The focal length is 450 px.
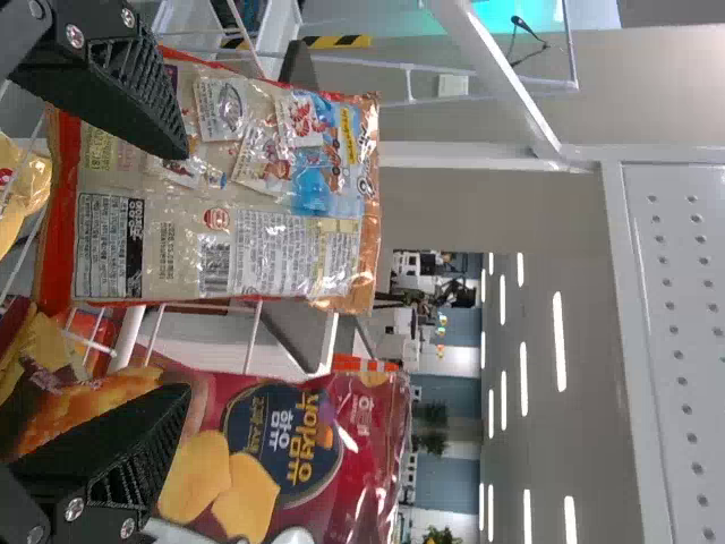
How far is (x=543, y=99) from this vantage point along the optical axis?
1647 mm

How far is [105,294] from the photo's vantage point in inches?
9.97

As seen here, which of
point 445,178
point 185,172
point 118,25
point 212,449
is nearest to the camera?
point 118,25

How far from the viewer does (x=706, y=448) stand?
9.78 inches

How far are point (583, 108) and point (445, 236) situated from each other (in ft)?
2.658

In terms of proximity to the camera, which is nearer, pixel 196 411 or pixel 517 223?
pixel 196 411

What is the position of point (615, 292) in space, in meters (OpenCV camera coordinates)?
(0.163, 0.016, 0.291)

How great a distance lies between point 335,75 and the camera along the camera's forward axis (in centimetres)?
183.1

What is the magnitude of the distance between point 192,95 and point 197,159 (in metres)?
0.039

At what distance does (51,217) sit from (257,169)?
12.0 centimetres

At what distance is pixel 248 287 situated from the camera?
28.5 cm

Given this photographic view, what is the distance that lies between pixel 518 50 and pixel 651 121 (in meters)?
0.544

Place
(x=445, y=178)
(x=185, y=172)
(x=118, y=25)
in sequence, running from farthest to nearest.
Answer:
1. (x=445, y=178)
2. (x=185, y=172)
3. (x=118, y=25)

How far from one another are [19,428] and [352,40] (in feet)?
6.642

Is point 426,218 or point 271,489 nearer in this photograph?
point 271,489

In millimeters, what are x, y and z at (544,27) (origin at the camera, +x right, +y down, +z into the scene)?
(677, -928, 1694)

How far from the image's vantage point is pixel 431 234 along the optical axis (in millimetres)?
2169

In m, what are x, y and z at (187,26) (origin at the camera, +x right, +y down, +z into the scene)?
(-0.749, -1.013, 1.841)

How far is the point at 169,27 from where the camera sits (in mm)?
1733

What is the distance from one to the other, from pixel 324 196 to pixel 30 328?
18.7 centimetres

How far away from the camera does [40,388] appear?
0.684 ft

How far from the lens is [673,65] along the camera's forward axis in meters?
1.577

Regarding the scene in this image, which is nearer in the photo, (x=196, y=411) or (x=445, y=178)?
(x=196, y=411)
